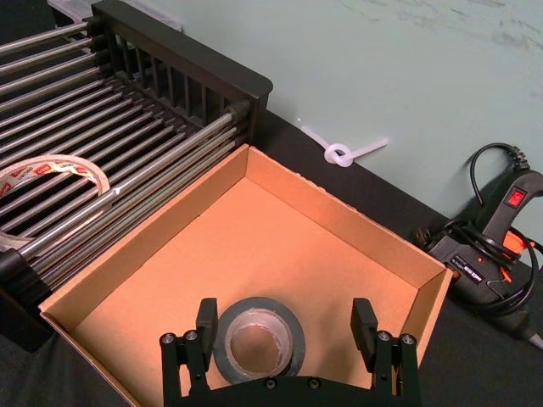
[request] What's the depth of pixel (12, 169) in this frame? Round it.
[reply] In camera coordinates, pixel (12, 169) has a depth of 0.27m.
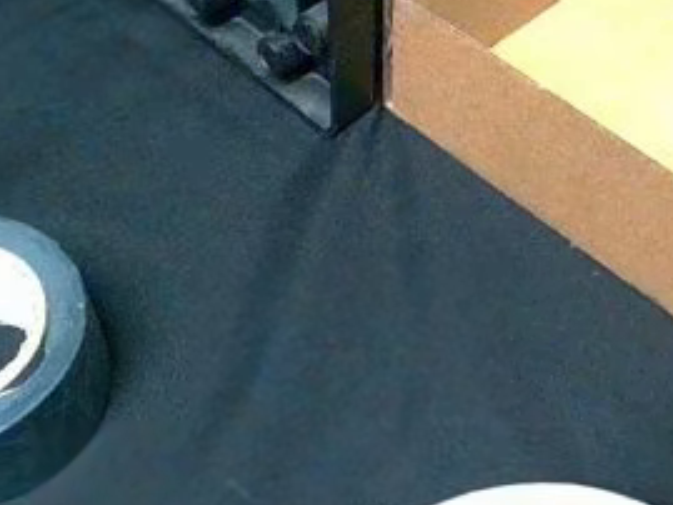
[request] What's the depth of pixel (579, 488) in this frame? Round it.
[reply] In camera coordinates, pixel (579, 488) has a depth of 0.19m.
